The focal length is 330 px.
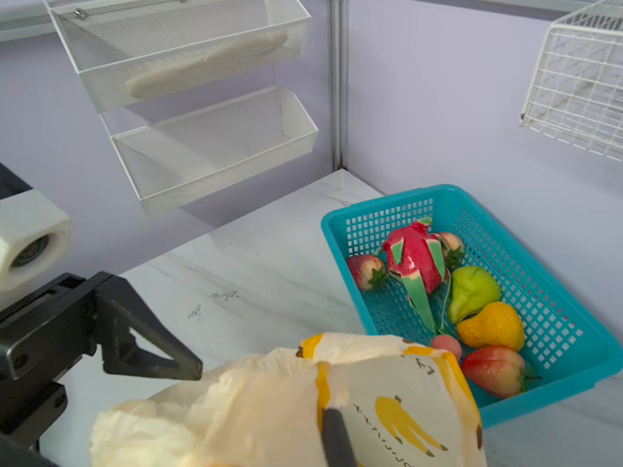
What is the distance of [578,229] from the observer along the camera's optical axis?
0.464 m

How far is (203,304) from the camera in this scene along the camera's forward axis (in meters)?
0.582

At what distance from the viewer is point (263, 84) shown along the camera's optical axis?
66.5 centimetres

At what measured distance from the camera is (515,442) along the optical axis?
15.60 inches

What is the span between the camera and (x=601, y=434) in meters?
0.394

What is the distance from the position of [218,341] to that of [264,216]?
29.6cm

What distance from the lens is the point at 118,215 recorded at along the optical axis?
64.0cm

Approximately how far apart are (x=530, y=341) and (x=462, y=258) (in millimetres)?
156

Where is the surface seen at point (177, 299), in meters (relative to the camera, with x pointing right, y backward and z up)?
(-0.240, -0.594, -0.111)

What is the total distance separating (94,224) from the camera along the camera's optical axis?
624mm

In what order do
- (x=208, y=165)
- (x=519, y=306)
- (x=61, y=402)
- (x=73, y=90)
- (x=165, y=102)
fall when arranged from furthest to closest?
(x=208, y=165) > (x=165, y=102) > (x=73, y=90) > (x=519, y=306) > (x=61, y=402)

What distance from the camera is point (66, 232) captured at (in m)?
0.148

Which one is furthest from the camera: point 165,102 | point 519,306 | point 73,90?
point 165,102

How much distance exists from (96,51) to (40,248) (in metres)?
0.467

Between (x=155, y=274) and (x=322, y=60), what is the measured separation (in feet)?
1.777

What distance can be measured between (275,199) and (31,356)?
2.236 feet

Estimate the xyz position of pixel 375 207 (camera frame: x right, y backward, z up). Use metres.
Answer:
(0.112, -0.579, 0.042)

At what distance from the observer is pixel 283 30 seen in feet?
1.624

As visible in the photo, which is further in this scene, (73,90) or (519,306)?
(73,90)

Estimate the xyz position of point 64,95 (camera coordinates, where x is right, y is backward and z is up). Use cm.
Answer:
(-37.4, -51.0, 19.5)

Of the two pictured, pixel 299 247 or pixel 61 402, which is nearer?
pixel 61 402

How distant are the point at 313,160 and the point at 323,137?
60mm
